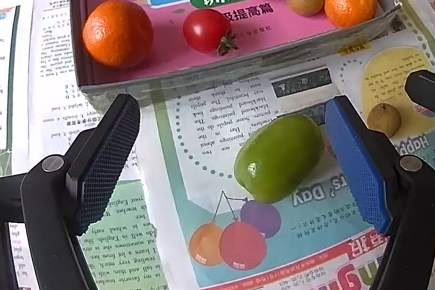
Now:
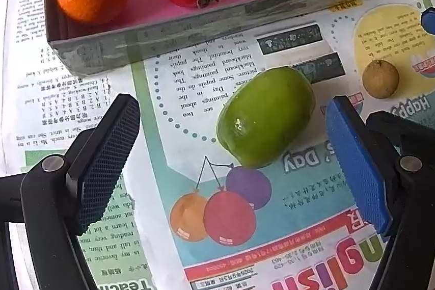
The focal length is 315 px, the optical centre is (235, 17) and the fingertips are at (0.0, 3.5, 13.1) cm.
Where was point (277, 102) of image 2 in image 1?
[288, 143]
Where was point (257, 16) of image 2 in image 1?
[273, 62]
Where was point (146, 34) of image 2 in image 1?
[170, 82]
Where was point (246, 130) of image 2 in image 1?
[260, 167]
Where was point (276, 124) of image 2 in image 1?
[287, 163]
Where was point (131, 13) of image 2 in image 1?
[154, 58]
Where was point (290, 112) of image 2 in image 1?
[300, 153]
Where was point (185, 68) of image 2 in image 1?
[204, 109]
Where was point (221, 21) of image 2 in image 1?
[240, 69]
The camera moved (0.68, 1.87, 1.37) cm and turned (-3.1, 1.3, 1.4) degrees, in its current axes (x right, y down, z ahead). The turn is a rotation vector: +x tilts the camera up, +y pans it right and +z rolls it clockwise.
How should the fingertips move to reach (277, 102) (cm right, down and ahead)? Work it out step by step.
Match in image 1: (288, 143)
Lens distortion: too large to triangulate
Depth by eye ~ 13.1 cm
Right of the camera ~ 1.8 cm
Down from the camera ~ 3.7 cm
Offset = (right, down, depth) - fingertips = (1.8, 3.7, 13.1) - (0.0, 3.5, 13.1) = (1.8, 0.2, 0.0) cm
Between the fingers? yes
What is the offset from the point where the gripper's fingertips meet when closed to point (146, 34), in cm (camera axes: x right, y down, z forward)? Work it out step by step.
Match in image 1: (170, 82)
Lens distortion: small
With the camera's turn undone = (170, 82) rotated by (3.1, -1.3, -1.4) degrees = (165, 66)
Shift in y = 66 - 34 = 32 px
Pixels from centre = 66 - 17 = 49 px
Depth = (focal length * move down - pixels from centre * move ahead) / shift = (315 * 1.87 - 49 * 1.37) / 32 = (589.05 - 67.13) / 32 = 521.92 / 32 = 16.3 cm
Right of the camera ~ -4.8 cm
Down from the camera ~ 1.0 cm
Offset = (right, down, depth) - fingertips = (-4.8, 1.0, 16.3) - (0.0, 3.5, 13.1) = (-4.8, -2.5, 3.2) cm
Between the fingers? no
